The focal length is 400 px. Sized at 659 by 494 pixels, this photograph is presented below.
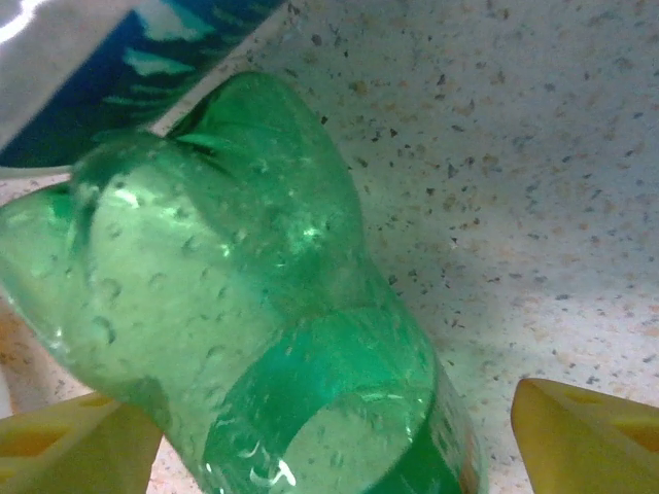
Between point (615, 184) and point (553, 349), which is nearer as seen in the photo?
point (615, 184)

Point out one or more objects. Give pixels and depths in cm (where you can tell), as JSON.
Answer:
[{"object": "green bottle", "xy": [257, 309]}, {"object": "table", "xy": [535, 154], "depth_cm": 9.5}]

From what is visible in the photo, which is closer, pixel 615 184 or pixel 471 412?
pixel 615 184

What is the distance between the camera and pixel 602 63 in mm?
85

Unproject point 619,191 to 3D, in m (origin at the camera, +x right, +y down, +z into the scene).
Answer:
(0.070, -0.014, 0.097)

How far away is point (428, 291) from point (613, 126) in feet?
0.195

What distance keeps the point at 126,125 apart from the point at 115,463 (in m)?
0.061

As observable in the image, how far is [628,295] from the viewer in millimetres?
110

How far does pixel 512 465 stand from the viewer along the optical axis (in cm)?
14.7

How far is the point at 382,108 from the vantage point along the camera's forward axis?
0.094 metres

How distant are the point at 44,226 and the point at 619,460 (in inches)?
3.79

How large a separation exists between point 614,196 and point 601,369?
2.27 inches

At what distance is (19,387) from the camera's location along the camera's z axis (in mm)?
156

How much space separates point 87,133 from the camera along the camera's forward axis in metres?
0.061

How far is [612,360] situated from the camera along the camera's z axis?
12.1 cm

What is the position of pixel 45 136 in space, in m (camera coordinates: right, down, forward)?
(-0.040, -0.016, 0.056)

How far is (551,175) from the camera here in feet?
0.319

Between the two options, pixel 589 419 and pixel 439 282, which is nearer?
pixel 589 419
